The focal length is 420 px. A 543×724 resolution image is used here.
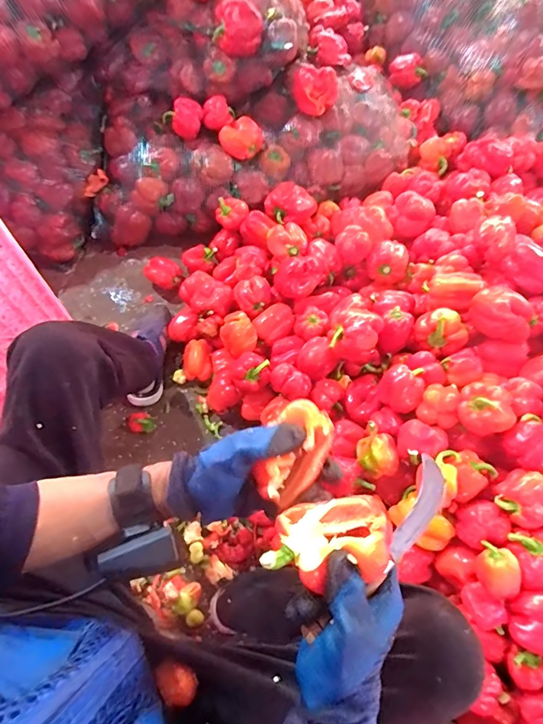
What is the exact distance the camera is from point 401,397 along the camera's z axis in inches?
28.19

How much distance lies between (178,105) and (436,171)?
26.36 inches

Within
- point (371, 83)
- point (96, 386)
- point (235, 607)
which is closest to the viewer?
point (96, 386)

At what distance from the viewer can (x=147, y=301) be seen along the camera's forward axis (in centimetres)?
101.4

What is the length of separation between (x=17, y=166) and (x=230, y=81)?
1.744 feet

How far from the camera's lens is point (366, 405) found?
0.781 metres

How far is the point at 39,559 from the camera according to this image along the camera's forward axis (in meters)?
0.353

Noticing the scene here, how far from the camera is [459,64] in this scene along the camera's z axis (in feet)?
3.726

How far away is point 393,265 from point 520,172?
0.553 meters

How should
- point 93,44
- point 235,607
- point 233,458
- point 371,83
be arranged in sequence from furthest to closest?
point 371,83, point 93,44, point 235,607, point 233,458

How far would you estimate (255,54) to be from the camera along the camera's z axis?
3.158 ft

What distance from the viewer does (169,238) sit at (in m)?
1.077

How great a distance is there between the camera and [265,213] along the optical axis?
1006mm

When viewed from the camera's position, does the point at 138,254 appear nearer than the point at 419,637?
No

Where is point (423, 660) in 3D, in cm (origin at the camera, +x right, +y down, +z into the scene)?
(14.0, 27.4, 38.6)

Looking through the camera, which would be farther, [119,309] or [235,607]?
[119,309]

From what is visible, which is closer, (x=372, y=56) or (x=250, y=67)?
(x=250, y=67)

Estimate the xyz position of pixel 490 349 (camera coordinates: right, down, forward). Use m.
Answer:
(0.405, -0.022, 0.777)

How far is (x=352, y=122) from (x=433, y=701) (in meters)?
1.111

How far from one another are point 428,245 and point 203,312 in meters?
0.525

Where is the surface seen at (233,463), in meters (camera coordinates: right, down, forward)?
(-0.034, 0.089, 0.368)

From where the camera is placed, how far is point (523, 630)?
1.895ft

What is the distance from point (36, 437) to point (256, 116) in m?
1.009
